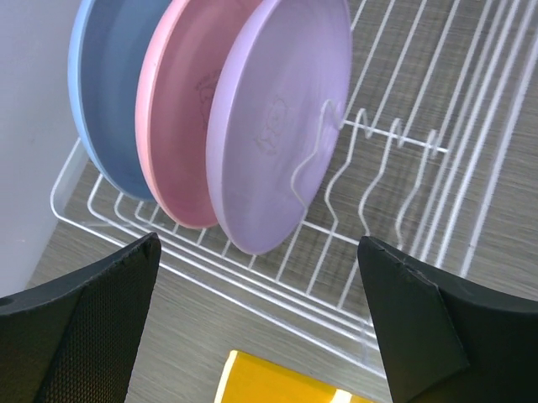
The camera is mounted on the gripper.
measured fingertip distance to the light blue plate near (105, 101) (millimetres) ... 160
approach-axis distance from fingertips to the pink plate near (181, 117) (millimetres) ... 111
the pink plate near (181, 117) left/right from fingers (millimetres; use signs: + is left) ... 57
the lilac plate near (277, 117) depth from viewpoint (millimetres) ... 247
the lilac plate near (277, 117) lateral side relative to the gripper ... right
